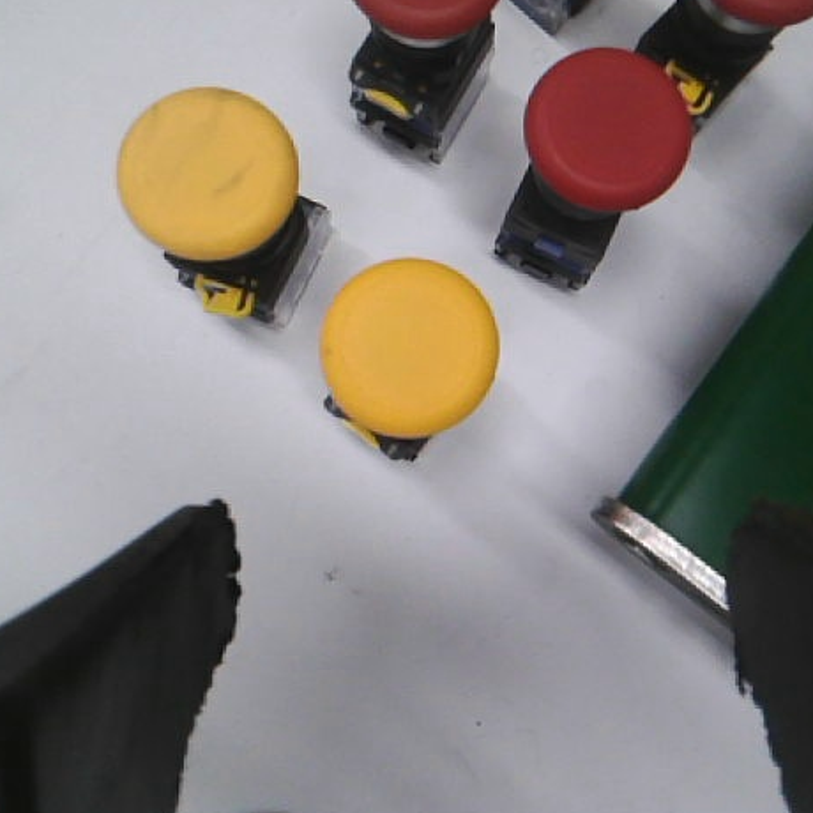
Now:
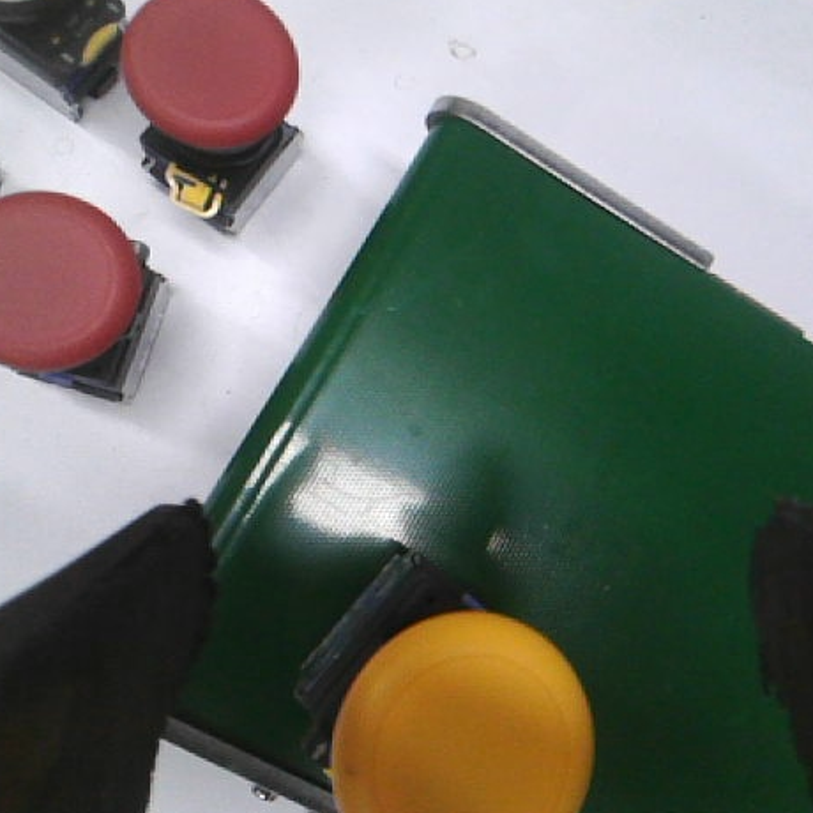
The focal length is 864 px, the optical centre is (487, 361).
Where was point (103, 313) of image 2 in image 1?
[663, 161]
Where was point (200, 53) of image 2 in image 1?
out of view
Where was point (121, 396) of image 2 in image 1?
[583, 280]
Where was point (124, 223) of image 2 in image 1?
hidden
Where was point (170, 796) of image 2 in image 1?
[579, 673]
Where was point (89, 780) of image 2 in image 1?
on the gripper
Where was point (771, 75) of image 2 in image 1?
out of view
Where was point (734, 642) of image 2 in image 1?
out of view
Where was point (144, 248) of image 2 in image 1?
hidden
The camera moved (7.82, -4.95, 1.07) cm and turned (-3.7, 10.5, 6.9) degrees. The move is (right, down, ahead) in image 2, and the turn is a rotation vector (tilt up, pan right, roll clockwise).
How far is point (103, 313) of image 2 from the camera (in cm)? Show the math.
Same point in image 1: (663, 161)
Lens distortion: small
Without the rotation = (663, 161) rotated by (3.7, -10.5, -6.9) degrees = (476, 95)
Shift in x = 476 - 103 = 373 px
Pixels from centre = 476 - 487 = -11 px
Depth = (focal length · move right - pixels from centre · move ahead) / shift = (864 · 7.82 - (-11) · 1.07) / 373 = (6756.48 - (-11.77)) / 373 = 6768.25 / 373 = 18.1 cm
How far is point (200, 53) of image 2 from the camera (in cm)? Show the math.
Same point in image 1: out of view, so can't triangulate
Estimated depth ≈ 19.4 cm
